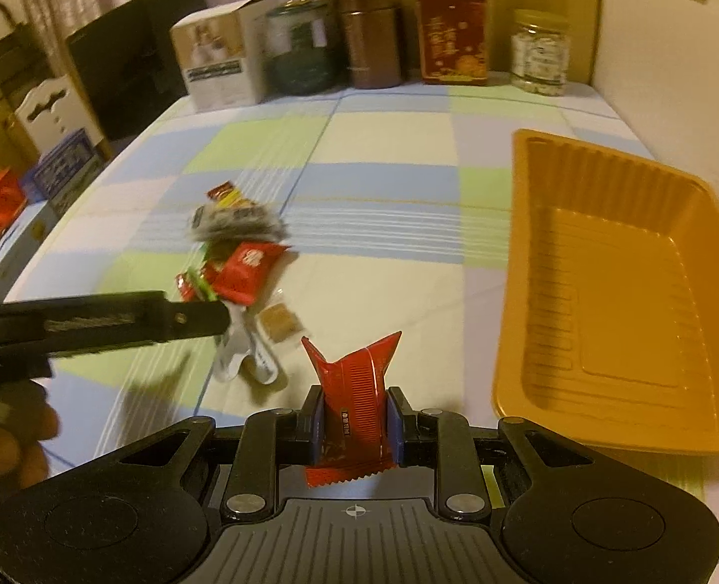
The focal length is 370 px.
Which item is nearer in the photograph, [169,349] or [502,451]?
[502,451]

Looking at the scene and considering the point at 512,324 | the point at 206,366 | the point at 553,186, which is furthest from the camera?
the point at 553,186

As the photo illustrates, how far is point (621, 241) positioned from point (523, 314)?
0.675 ft

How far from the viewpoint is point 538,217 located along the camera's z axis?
31.0 centimetres

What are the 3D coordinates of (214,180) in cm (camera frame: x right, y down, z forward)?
(-17.8, -13.8, 42.4)

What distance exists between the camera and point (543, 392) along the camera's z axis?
20.9 cm

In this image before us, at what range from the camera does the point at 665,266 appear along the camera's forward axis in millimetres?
259

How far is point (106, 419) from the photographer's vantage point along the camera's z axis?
9.02 inches

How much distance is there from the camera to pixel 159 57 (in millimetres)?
683

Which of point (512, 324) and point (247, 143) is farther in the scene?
point (247, 143)

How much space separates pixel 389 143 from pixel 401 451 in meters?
0.41

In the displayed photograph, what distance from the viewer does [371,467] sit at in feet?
0.40

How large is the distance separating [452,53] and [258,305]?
0.50 meters

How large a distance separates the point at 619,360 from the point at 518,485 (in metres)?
0.21

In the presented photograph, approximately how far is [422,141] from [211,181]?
0.26m

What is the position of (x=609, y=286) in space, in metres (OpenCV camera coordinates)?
(0.201, -0.006, 0.254)

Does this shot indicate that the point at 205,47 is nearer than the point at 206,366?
No

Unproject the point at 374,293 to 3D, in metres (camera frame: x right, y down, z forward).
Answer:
(0.011, 0.001, 0.280)

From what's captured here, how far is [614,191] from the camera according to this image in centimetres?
28.5

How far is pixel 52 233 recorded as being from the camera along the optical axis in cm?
42.2

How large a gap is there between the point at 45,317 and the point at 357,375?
11.5 centimetres

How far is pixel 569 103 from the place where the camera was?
48.8cm

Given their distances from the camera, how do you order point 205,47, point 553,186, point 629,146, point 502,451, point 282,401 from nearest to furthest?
point 502,451 → point 282,401 → point 553,186 → point 629,146 → point 205,47
